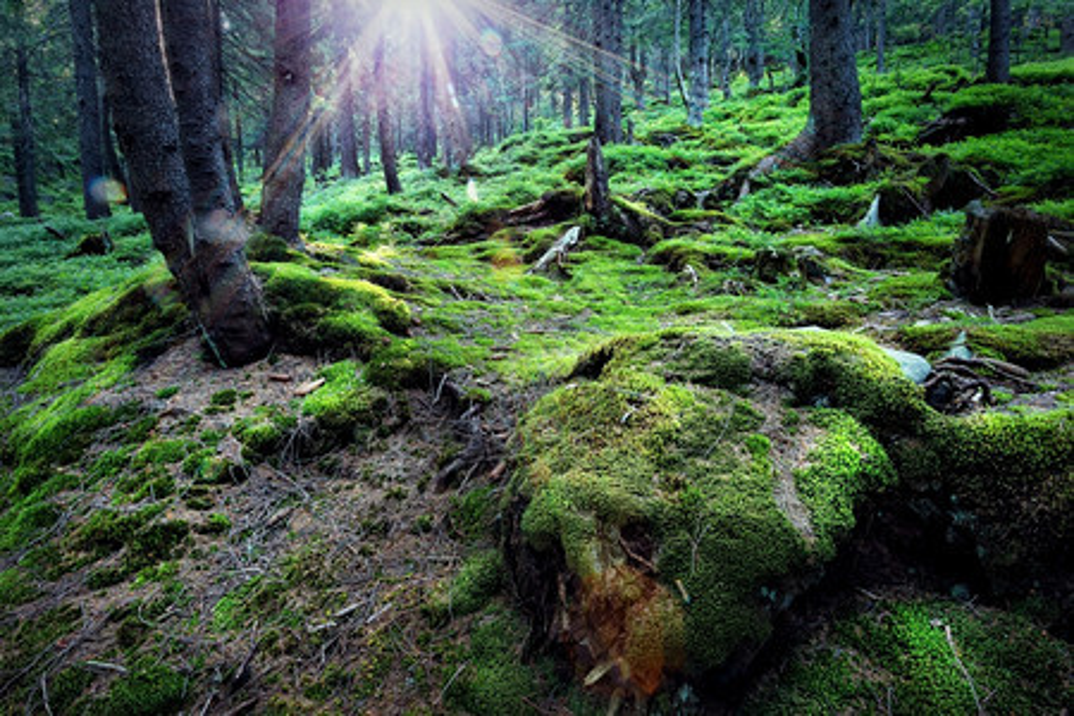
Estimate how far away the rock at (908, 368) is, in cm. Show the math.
Edge pixels: (883, 347), (925, 381)
True size ≈ 30.6 cm
Apparent size = √((925 − 883)² + (381 − 347)²) = 54 px
Focal length ≈ 490 px
Depth = focal length × true size ÷ apparent size = 490 × 30.6 ÷ 54 = 277.7 cm
